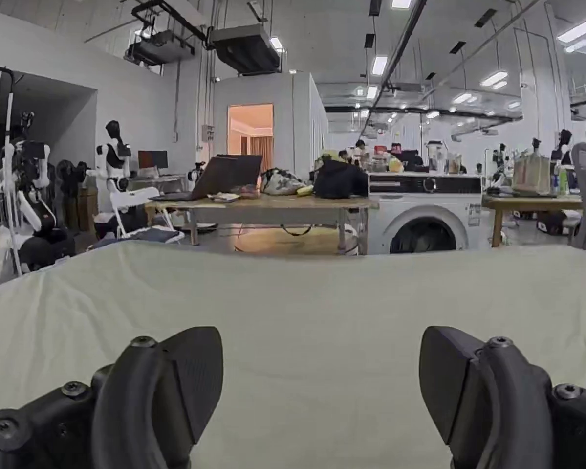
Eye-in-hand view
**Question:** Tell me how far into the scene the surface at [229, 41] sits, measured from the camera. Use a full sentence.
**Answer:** The distance from the camera to the surface at [229, 41] is 430.2cm.

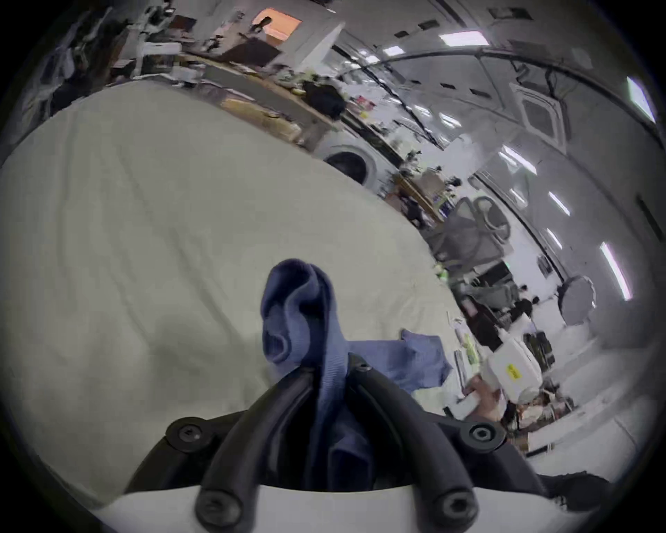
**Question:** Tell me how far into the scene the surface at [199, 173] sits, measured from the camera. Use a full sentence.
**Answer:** The distance from the camera to the surface at [199, 173] is 33.3cm.

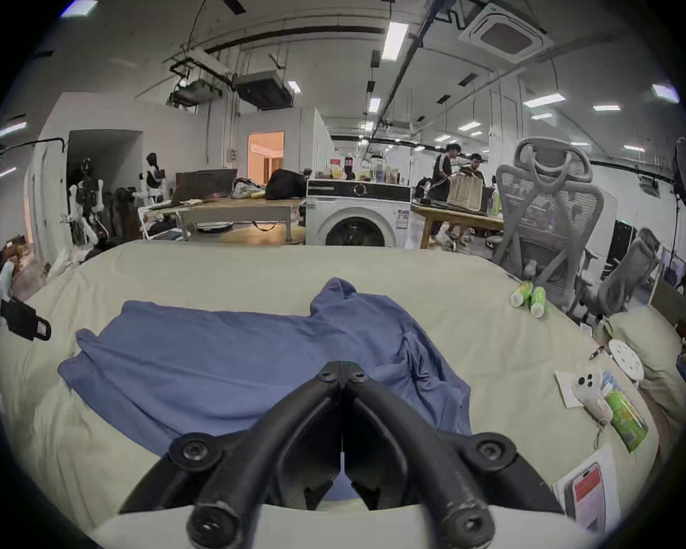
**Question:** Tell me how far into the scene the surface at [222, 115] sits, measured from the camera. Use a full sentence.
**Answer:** The distance from the camera to the surface at [222, 115] is 407.3cm.

